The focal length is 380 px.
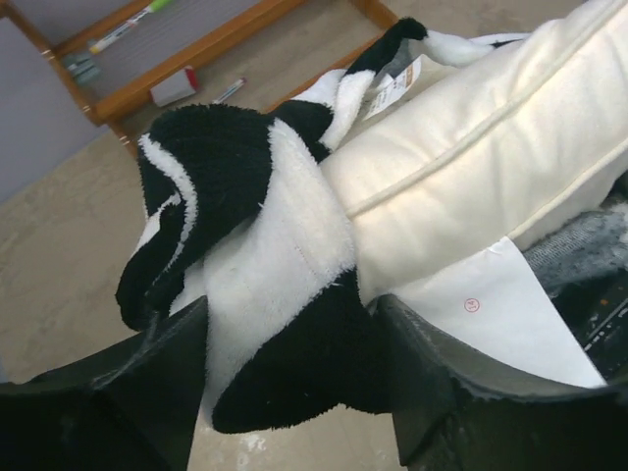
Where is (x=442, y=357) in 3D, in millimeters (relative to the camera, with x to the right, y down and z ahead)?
(27, 26, 85)

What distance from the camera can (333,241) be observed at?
12.0cm

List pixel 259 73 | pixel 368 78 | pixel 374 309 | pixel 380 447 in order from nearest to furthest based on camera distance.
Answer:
pixel 374 309
pixel 368 78
pixel 380 447
pixel 259 73

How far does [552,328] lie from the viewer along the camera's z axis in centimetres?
12.7

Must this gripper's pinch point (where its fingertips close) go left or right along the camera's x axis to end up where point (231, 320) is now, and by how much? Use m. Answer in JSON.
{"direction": "left", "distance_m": 0.021}

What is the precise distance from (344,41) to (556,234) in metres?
0.639

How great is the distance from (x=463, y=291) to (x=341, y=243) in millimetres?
51

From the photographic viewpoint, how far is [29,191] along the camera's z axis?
633 mm

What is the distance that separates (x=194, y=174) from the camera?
12.3 cm

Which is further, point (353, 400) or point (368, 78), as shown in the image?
point (368, 78)

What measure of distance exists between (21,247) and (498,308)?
0.714 meters

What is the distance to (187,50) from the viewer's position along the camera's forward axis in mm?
497

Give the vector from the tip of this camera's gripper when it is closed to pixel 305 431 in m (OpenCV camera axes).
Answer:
(-0.009, 0.223, 0.340)

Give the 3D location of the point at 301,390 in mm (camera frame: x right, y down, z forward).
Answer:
(-6, 53, 133)

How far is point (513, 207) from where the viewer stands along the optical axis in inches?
5.28

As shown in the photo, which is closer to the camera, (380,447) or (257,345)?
(257,345)

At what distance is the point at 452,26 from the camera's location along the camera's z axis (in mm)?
672

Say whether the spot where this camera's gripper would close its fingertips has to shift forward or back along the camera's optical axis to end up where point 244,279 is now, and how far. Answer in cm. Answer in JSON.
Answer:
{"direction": "back", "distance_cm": 2.2}

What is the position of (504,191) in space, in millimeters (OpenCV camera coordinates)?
(65, -16, 132)

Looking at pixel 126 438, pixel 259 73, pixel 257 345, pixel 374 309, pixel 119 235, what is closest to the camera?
pixel 126 438

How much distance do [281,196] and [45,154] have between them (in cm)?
67.1

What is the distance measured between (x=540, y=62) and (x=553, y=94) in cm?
1.4

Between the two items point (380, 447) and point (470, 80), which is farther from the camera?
point (380, 447)

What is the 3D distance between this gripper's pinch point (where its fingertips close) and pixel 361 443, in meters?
0.410

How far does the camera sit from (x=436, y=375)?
0.079m

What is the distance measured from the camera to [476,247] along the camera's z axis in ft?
0.447

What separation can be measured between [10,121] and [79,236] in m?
0.189
